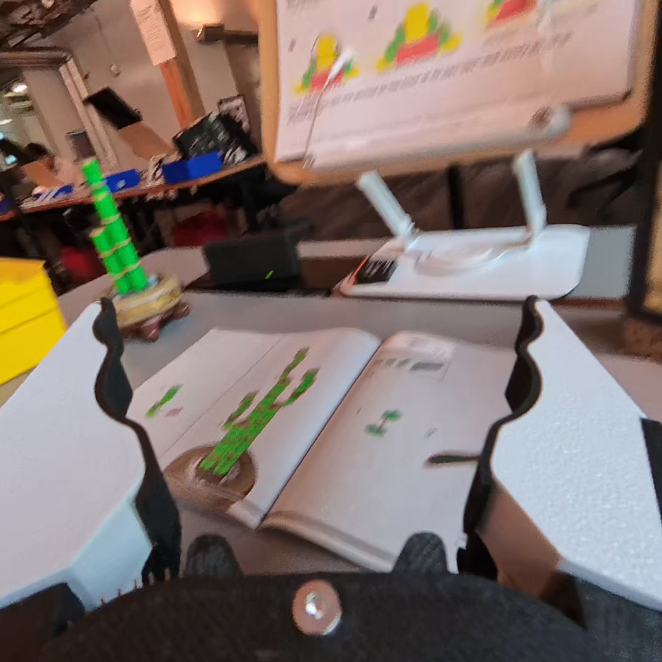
Can you tell how far the surface at (356, 427) is from the camera? (Unit: inches)
I'd estimate 10.0 inches.
Can you tell how far the booklet at (312, 405) is from the camera? (Unit: inches)
I'd estimate 11.1 inches.
Can you tell how far the surface at (70, 181) is from the camera? (Unit: inches)
I'd estimate 138.9 inches.
Can you tell how far the surface at (265, 388) is from the camera? (Unit: inches)
I'd estimate 12.5 inches.
Can you tell how far the surface at (54, 275) is from the camera? (Unit: inches)
I'd estimate 117.3 inches.
